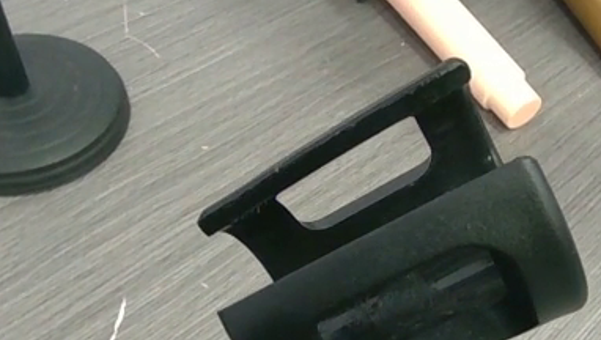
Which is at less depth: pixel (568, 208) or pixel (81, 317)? pixel (81, 317)
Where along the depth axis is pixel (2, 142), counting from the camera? approx. 35.3 cm
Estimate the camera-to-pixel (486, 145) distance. approx. 11.0 cm
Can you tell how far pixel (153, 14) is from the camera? approx. 45.5 cm
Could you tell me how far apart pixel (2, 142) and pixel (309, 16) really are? approx. 20.8 cm
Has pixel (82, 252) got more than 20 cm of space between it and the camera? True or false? true
